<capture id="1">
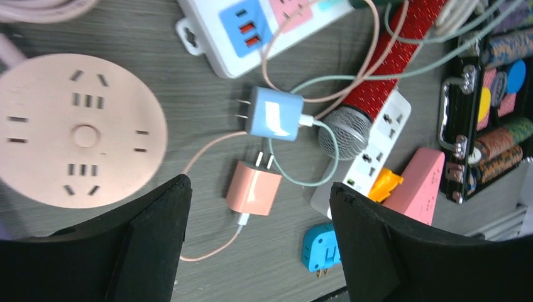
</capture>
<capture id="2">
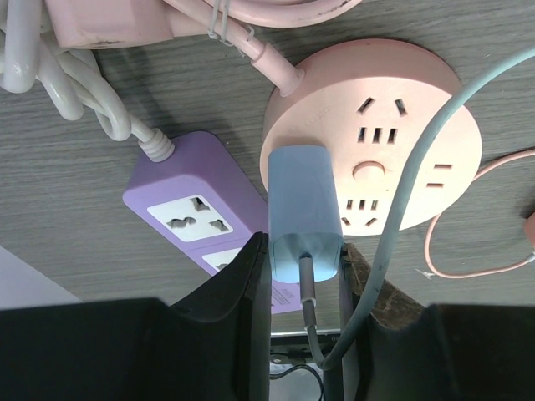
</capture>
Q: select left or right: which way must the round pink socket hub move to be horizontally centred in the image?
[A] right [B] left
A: B
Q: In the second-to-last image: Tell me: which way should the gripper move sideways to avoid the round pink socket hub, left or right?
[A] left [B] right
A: B
